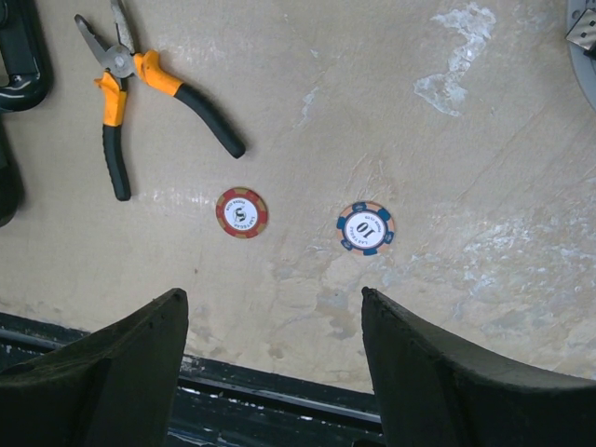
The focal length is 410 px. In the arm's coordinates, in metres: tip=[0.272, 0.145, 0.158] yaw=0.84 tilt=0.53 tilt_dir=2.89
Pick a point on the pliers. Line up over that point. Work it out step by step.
Pliers: pixel (124, 62)
Where the gripper would land: (330, 195)
Gap right in the image ≈ -0.139 m
Gap up in the image ≈ 0.088 m
Image right, in the arm's axes = (cos(yaw), sin(yaw)) = (cos(0.84), sin(0.84)) = (0.667, 0.745)
Image up, in the arm's axes = (-sin(yaw), cos(yaw)) = (-0.745, 0.667)
Move = gap right · image right + gap up · image up = -0.139 · (0.667, 0.745) + 0.088 · (-0.745, 0.667) = (-0.158, -0.045) m
Goal = tip + move = (0.272, 0.145) + (-0.158, -0.045) = (0.114, 0.100) m
Length of the move = √((-0.158)² + (-0.045)²) = 0.164 m
Already lined up (within 0.02 m)? 0.164 ≥ 0.02, so no
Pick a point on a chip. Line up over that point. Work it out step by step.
Chip: pixel (365, 223)
Where the gripper would land: (330, 195)
Gap right in the image ≈ 0.026 m
Gap up in the image ≈ -0.017 m
Image right, in the arm's axes = (cos(yaw), sin(yaw)) = (cos(0.84), sin(0.84)) = (0.667, 0.745)
Image up, in the arm's axes = (-sin(yaw), cos(yaw)) = (-0.745, 0.667)
Move = gap right · image right + gap up · image up = 0.026 · (0.667, 0.745) + (-0.017) · (-0.745, 0.667) = (0.030, 0.008) m
Goal = tip + move = (0.272, 0.145) + (0.030, 0.008) = (0.302, 0.153) m
Length of the move = √(0.030² + 0.008²) = 0.031 m
Already lined up (within 0.02 m)? 0.031 ≥ 0.02, so no
